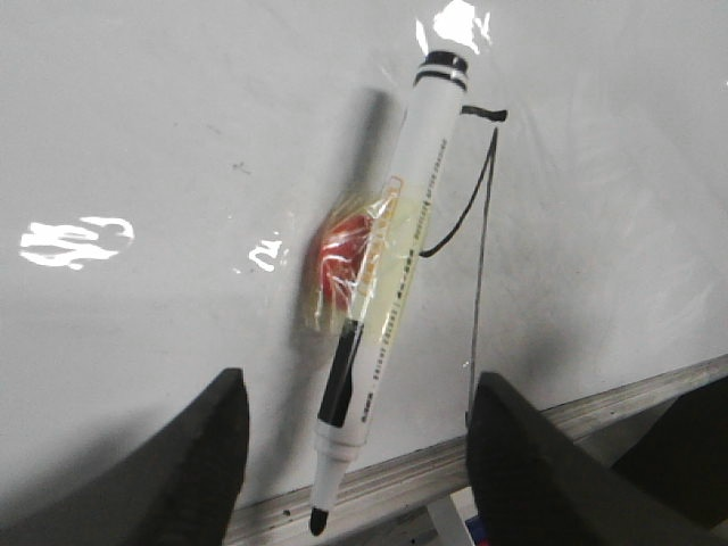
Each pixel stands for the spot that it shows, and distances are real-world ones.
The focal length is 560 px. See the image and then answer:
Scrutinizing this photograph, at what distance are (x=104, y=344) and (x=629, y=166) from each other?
0.943 feet

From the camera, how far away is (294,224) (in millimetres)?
161

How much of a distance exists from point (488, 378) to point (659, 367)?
34.7cm

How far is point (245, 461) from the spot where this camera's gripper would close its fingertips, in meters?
0.025

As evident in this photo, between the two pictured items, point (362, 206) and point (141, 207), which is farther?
point (362, 206)

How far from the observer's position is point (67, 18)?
115 millimetres

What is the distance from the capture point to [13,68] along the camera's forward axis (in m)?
0.110

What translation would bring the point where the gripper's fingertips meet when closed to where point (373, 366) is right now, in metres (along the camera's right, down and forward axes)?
(0.003, -0.001, 0.037)

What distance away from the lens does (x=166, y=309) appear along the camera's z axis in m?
0.138

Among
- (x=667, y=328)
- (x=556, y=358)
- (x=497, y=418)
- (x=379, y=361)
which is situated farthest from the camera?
(x=667, y=328)

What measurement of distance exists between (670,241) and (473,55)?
9.83 inches

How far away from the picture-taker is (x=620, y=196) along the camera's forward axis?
1.029ft

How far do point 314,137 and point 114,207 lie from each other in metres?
0.059

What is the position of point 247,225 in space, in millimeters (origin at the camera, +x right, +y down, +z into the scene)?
(-31, -7, 150)

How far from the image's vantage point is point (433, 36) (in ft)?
0.622

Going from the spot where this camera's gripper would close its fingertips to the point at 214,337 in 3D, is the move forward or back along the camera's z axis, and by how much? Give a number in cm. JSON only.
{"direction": "forward", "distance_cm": 3.2}

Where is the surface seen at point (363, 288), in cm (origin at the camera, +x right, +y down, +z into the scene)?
(0.0, 1.1, 15.5)

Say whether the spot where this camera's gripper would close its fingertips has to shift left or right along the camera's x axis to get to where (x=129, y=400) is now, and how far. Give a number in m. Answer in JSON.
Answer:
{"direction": "left", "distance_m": 0.056}

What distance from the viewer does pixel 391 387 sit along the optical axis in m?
0.201

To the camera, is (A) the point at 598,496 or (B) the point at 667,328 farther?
(B) the point at 667,328

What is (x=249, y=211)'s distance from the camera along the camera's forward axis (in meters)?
0.150

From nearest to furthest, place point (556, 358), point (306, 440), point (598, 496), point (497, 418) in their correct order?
point (598, 496), point (497, 418), point (306, 440), point (556, 358)

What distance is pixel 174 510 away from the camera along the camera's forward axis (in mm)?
68

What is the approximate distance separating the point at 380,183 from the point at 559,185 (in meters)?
0.119

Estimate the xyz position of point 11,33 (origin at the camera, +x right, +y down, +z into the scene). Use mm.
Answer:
(-68, -42, 109)

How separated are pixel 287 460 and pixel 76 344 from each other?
0.248ft

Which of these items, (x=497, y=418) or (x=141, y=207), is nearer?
(x=497, y=418)
